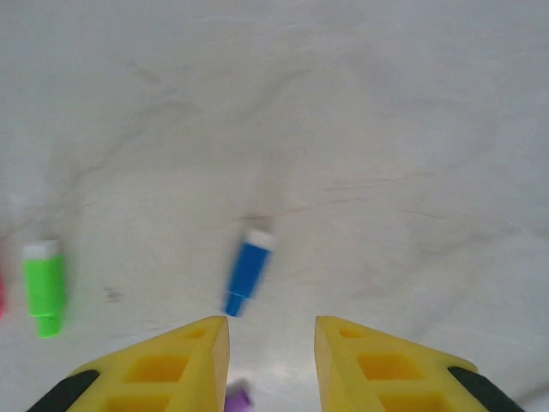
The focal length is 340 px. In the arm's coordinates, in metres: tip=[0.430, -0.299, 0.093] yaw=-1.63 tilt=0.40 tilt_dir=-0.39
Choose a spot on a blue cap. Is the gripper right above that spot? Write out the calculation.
Blue cap: at (247, 270)
Going straight down, the gripper lands at: (253, 274)
Gap right in the picture ≈ -0.002 m
Gap up in the picture ≈ 0.002 m
Picture right, in the arm's axes = (cos(yaw), sin(yaw)) = (cos(-1.63), sin(-1.63)) = (-0.059, -0.998)
Picture up, in the arm's axes = (-sin(yaw), cos(yaw)) = (0.998, -0.059)
Move = gap right × picture right + gap up × picture up = -0.002 × (-0.059, -0.998) + 0.002 × (0.998, -0.059) = (0.002, 0.002) m
Target = tip + move = (0.430, -0.299) + (0.002, 0.002) = (0.432, -0.297) m
Distance to move = √(0.002² + 0.002²) = 0.003 m
Lined up (within 0.02 m)? 0.003 < 0.02, so yes
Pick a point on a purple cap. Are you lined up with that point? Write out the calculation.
Purple cap: at (238, 399)
Going straight down, the gripper lands at: (253, 274)
Gap right in the picture ≈ -0.007 m
Gap up in the picture ≈ -0.064 m
Picture right, in the arm's axes = (cos(yaw), sin(yaw)) = (cos(-1.63), sin(-1.63)) = (-0.059, -0.998)
Picture up, in the arm's axes = (-sin(yaw), cos(yaw)) = (0.998, -0.059)
Move = gap right × picture right + gap up × picture up = -0.007 × (-0.059, -0.998) + (-0.064) × (0.998, -0.059) = (-0.063, 0.011) m
Target = tip + move = (0.430, -0.299) + (-0.063, 0.011) = (0.367, -0.288) m
Distance to move = √((-0.063)² + 0.011²) = 0.064 m
Lined up (within 0.02 m)? 0.064 ≥ 0.02, so no
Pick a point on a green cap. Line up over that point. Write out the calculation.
Green cap: at (45, 286)
Going straight down, the gripper lands at: (253, 274)
Gap right in the picture ≈ -0.089 m
Gap up in the picture ≈ -0.001 m
Picture right, in the arm's axes = (cos(yaw), sin(yaw)) = (cos(-1.63), sin(-1.63)) = (-0.059, -0.998)
Picture up, in the arm's axes = (-sin(yaw), cos(yaw)) = (0.998, -0.059)
Move = gap right × picture right + gap up × picture up = -0.089 × (-0.059, -0.998) + (-0.001) × (0.998, -0.059) = (0.004, 0.089) m
Target = tip + move = (0.430, -0.299) + (0.004, 0.089) = (0.434, -0.210) m
Distance to move = √(0.004² + 0.089²) = 0.089 m
Already lined up (within 0.02 m)? 0.089 ≥ 0.02, so no
